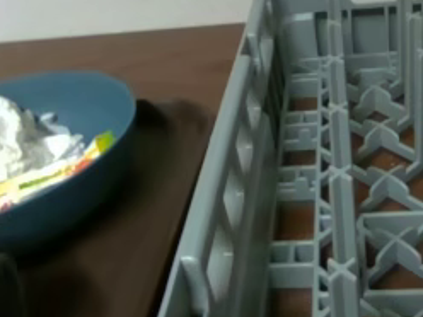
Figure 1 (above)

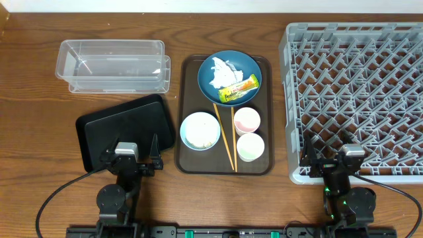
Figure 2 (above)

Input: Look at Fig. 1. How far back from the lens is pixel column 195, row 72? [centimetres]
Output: 53.1 cm.
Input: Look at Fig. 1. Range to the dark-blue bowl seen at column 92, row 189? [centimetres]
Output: 35.0 cm, roughly.
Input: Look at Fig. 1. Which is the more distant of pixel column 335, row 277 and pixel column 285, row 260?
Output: Pixel column 285, row 260, I'd say.
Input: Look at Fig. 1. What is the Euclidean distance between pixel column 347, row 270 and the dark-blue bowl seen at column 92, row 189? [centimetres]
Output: About 19.7 cm, straight-line.
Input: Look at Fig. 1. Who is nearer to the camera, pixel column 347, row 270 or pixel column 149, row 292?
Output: Pixel column 347, row 270 is closer.
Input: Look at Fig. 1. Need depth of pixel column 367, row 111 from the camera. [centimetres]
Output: Maybe 41.0 cm.
